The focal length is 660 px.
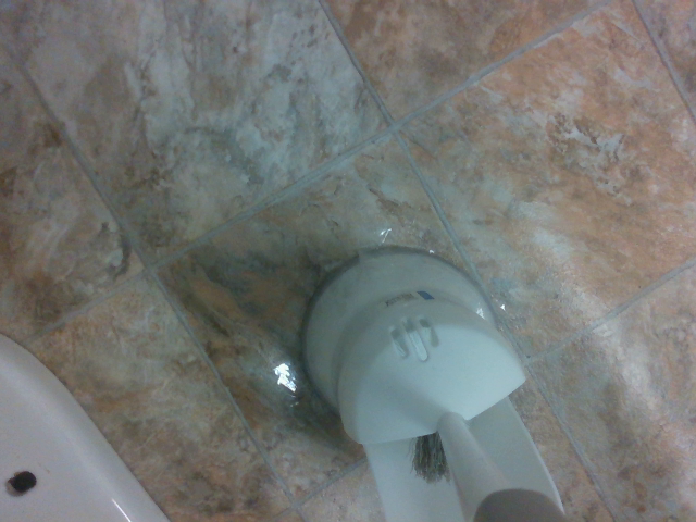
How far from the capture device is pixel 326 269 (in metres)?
0.461

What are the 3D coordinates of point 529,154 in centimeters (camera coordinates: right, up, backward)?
(12.7, 7.5, -46.9)

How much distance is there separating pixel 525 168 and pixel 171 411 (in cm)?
30.1

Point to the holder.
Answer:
(407, 349)

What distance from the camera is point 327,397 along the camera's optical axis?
0.456 m

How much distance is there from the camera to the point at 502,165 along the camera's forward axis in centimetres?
46.8

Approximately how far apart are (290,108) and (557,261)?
0.718 feet

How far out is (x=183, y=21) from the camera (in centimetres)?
43.3

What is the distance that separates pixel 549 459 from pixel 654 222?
190 mm

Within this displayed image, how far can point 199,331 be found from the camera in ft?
1.492

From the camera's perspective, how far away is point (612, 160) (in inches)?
18.78

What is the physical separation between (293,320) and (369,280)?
6.6cm

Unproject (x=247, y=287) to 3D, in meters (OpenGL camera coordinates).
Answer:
(-0.070, -0.018, -0.456)

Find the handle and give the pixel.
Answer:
(485,484)

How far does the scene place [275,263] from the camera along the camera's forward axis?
0.456m

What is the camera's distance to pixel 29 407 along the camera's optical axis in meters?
0.428
